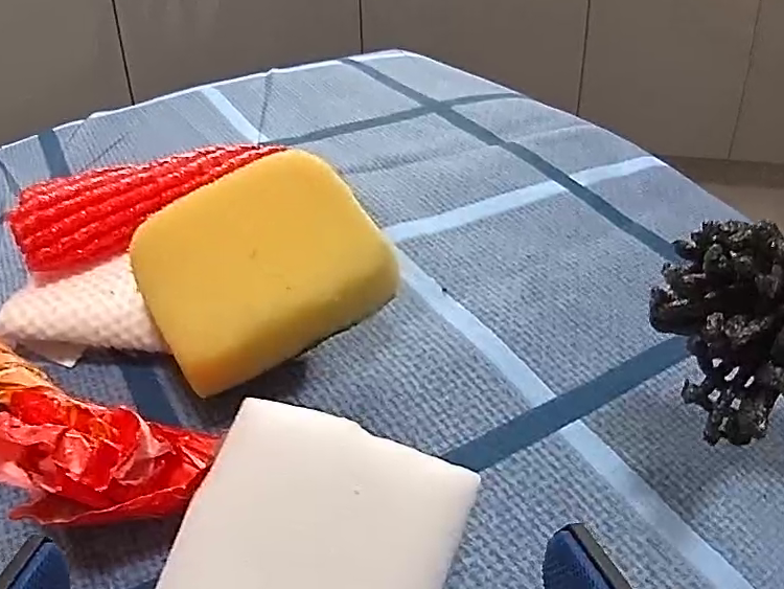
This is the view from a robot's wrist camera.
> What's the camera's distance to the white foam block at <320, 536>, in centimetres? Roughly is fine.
12 centimetres
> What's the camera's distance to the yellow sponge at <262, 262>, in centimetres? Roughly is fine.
18 centimetres
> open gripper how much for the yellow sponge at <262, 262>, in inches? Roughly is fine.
3 inches
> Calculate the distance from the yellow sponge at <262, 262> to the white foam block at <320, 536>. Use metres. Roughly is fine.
0.08 metres
